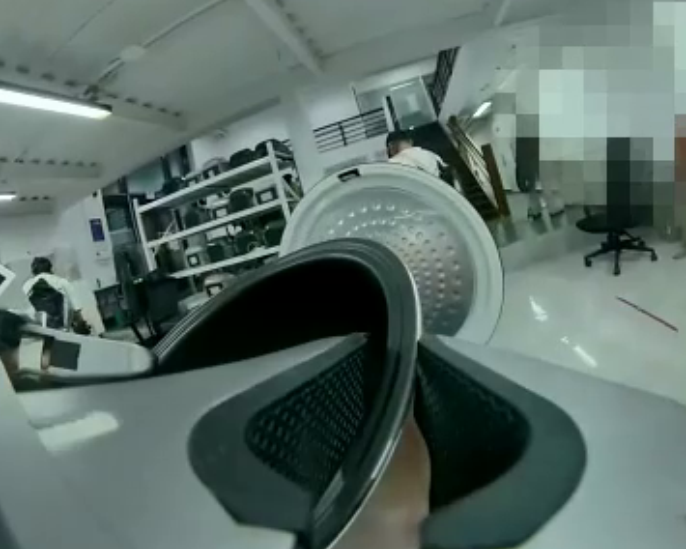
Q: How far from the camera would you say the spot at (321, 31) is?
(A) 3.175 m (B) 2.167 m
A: (B) 2.167 m
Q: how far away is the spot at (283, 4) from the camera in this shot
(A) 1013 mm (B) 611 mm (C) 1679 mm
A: (C) 1679 mm
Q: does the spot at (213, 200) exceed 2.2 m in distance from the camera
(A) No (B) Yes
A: (B) Yes
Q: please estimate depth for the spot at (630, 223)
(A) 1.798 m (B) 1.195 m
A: (A) 1.798 m
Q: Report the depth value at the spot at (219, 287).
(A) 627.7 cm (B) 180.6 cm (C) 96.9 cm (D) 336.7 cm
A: (D) 336.7 cm
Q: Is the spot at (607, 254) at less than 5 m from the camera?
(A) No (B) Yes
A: (B) Yes
